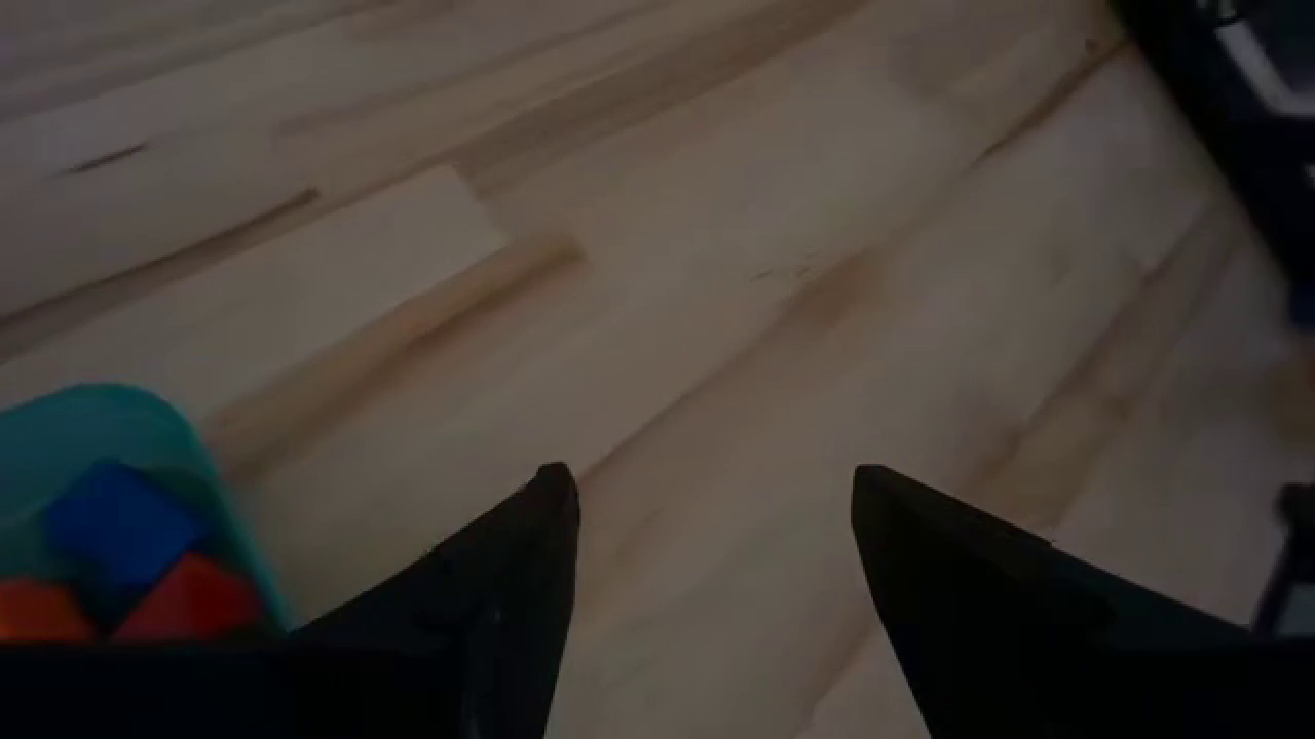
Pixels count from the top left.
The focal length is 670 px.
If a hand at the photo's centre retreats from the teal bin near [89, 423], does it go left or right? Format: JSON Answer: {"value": "right"}
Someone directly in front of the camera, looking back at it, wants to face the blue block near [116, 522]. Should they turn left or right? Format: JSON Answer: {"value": "right"}
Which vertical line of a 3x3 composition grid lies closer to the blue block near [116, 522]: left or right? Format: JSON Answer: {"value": "left"}
